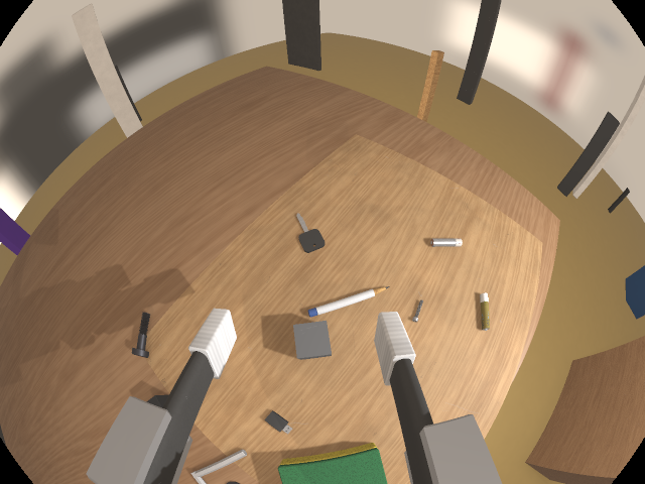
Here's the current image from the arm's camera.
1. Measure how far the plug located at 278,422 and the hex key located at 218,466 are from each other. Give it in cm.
About 9.0 cm
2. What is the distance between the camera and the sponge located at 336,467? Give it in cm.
About 13.8 cm
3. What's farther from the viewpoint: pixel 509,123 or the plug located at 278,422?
Pixel 509,123
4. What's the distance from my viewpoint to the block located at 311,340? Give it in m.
About 0.198 m
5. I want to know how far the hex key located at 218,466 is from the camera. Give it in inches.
About 5.6 in
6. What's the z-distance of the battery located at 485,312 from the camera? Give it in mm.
About 220 mm
